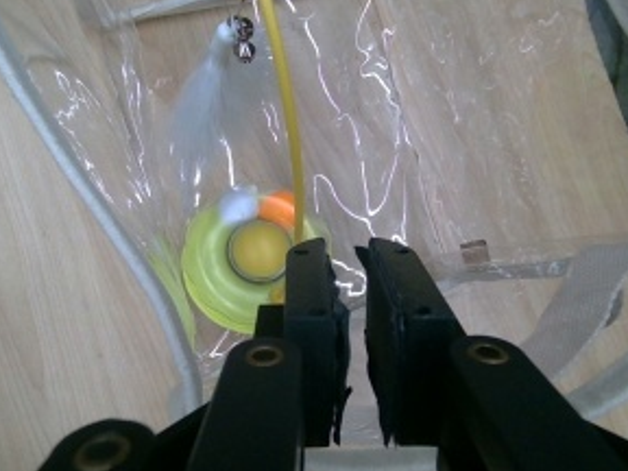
Operator: Does the white feather seen at (203, 99) fall at a range of less than 0.8 metres from the camera? Reply YES or NO.
Robot: YES
Operator: Camera distance of the spot at (585, 55)? Use a full sentence.
Robot: The z-distance from the camera to the spot at (585, 55) is 0.389 metres.
Operator: How much distance separates the camera from the spot at (240, 186)? Use a full sentence.
Robot: The distance between the camera and the spot at (240, 186) comes out to 0.319 metres.
Operator: The spot at (186, 164) is how far from the camera? Use a full sentence.
Robot: The photo places the spot at (186, 164) at a depth of 0.314 metres.
